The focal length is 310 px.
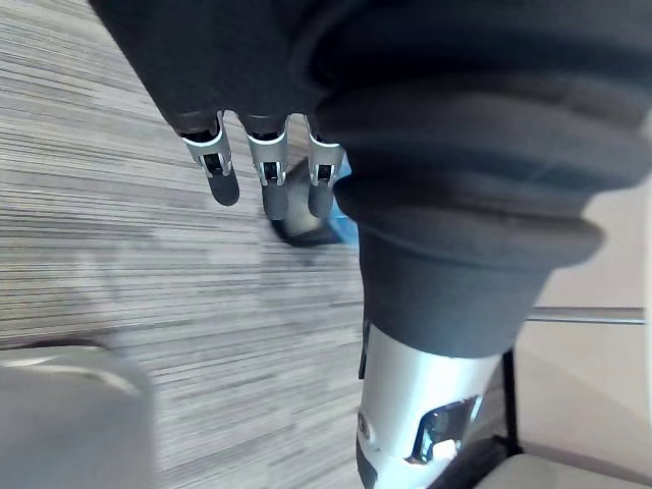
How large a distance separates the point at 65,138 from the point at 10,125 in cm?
6.6

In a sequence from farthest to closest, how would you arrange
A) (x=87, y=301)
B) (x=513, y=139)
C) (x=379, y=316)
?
(x=87, y=301), (x=379, y=316), (x=513, y=139)

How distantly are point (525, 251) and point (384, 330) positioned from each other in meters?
0.037

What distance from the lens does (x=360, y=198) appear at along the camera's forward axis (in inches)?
2.82

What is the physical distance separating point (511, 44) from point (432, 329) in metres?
0.057

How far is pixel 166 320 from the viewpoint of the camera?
56.7 centimetres

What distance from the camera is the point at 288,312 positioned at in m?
0.720

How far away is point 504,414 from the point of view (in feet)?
4.259

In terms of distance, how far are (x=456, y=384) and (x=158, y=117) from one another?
0.670m

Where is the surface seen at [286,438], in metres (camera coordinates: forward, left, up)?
(0.701, 0.106, -0.416)

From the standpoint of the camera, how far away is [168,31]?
2.39 inches

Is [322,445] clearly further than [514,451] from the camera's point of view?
No

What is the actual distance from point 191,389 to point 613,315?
4.322ft

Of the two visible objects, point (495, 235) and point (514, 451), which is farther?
point (514, 451)

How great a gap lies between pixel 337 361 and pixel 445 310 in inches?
30.46

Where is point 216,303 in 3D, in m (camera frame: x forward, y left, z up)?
(0.624, 0.237, -0.098)

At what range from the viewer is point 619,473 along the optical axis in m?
1.023

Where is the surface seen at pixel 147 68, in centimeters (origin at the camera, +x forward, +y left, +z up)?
(7.1, 4.3, 4.3)

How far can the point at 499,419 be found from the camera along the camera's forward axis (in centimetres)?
127.2

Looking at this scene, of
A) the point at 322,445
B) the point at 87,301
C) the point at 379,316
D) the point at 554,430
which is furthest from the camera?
the point at 554,430

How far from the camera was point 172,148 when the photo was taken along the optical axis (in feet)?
1.914

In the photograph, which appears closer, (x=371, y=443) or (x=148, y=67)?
(x=148, y=67)

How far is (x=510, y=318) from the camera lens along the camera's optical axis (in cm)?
7.7
